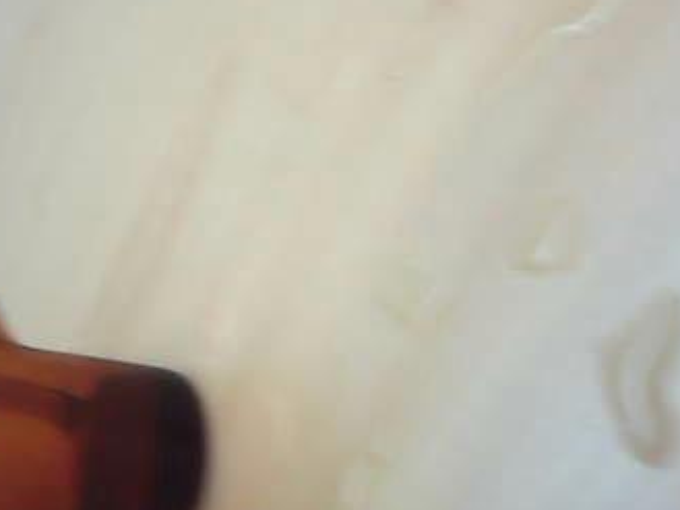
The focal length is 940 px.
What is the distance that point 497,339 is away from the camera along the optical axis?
0.162 meters

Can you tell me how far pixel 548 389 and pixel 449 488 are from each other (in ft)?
0.089

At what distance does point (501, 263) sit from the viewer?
0.164m

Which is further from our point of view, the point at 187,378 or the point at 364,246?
the point at 187,378

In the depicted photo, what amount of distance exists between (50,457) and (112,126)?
14.7cm

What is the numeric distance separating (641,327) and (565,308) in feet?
0.047

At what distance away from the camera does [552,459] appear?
148 mm

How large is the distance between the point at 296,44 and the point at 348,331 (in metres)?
0.080

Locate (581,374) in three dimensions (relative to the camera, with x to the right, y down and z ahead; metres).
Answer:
(0.037, 0.018, 0.147)

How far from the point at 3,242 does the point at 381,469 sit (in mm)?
276

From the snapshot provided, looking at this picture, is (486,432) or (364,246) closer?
(486,432)

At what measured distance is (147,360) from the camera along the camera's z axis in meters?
0.268

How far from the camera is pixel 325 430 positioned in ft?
0.641

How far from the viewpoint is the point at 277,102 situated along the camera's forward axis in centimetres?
23.5

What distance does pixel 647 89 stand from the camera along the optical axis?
147 millimetres

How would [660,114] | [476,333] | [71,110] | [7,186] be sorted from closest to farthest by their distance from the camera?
[660,114], [476,333], [71,110], [7,186]

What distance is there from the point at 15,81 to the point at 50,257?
12.5cm

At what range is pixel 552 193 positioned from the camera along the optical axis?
158 mm

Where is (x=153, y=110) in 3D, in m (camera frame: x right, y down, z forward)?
(-0.059, -0.046, 0.297)

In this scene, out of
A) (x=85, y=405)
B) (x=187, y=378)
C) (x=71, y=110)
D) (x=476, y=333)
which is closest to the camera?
(x=476, y=333)

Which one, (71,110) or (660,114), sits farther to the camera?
(71,110)

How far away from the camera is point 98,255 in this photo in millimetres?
314

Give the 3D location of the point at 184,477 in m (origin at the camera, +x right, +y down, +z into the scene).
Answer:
(-0.038, 0.054, 0.228)
